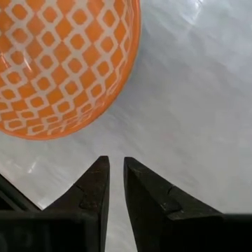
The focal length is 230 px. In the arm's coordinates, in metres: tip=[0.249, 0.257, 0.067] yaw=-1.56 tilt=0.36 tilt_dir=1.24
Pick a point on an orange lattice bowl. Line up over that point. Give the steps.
Orange lattice bowl: at (40, 63)
Where the gripper would land: (145, 132)
Offset right in the picture: about -0.077 m
Offset up in the picture: about 0.051 m
Picture right, in the arm's axes = (cos(yaw), sin(yaw)) = (cos(-1.56), sin(-1.56)) = (0.011, -1.000)
Picture up, in the arm's axes = (-sin(yaw), cos(yaw)) = (1.000, 0.011)
Move = offset right * picture right + offset up * picture up = -0.077 * (0.011, -1.000) + 0.051 * (1.000, 0.011) = (0.050, 0.078) m
Goal = tip + move = (0.249, 0.257) + (0.050, 0.078) = (0.299, 0.335) m
Length of the move = sqrt(0.050^2 + 0.078^2) = 0.093 m
Lined up before the move (within 0.02 m)? 0.093 >= 0.02, so no
